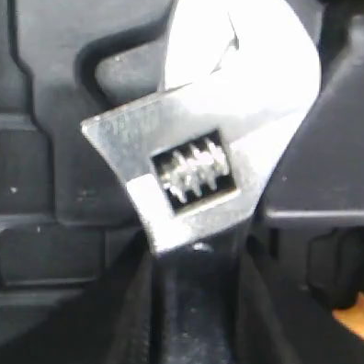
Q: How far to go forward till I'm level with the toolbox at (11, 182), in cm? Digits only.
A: 0.8
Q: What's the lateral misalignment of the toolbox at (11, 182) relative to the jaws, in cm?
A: left 4.7
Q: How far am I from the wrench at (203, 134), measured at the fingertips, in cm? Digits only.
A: 4.5
